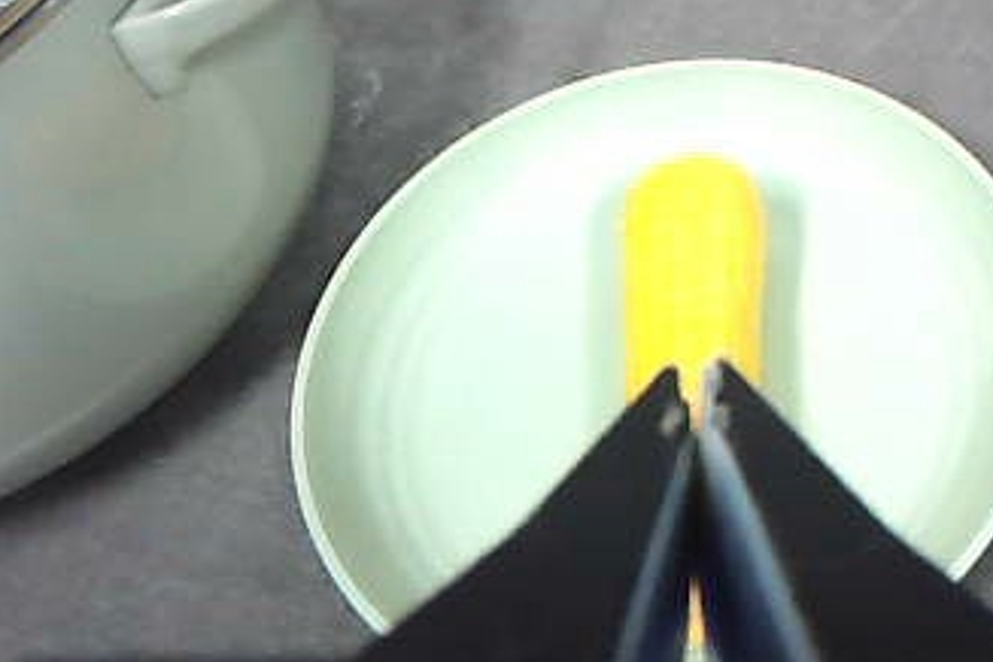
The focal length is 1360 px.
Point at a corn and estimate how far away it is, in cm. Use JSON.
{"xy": [699, 259], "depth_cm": 35.6}
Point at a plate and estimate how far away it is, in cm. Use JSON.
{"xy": [432, 356], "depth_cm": 39.2}
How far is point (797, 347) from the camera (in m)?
0.38
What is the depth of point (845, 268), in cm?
39.1
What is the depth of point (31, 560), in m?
0.38
